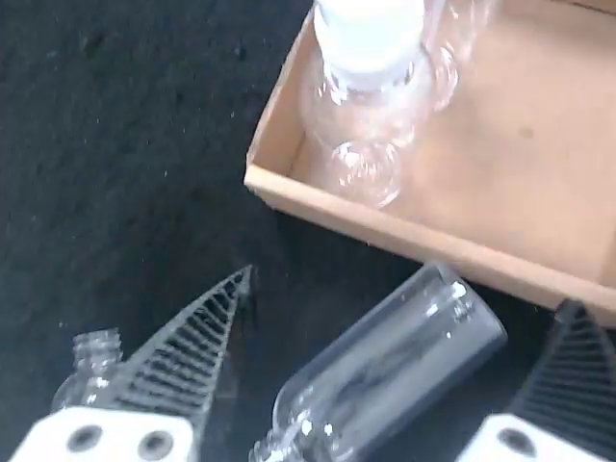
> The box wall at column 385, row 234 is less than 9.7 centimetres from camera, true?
no
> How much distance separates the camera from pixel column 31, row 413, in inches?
approx. 8.8 inches
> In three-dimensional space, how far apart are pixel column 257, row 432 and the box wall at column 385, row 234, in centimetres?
approx. 11.2 centimetres
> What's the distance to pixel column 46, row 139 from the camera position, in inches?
approx. 9.8 inches
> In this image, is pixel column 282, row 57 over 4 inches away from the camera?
yes
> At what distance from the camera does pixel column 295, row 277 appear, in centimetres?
approx. 21.3 centimetres
